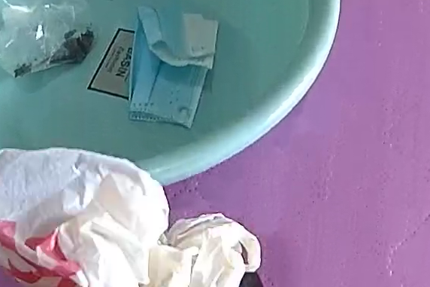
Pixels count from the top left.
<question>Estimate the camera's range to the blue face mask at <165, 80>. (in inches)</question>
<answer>12.0 inches.</answer>
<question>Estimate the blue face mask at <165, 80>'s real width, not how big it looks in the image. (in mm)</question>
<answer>54 millimetres.</answer>
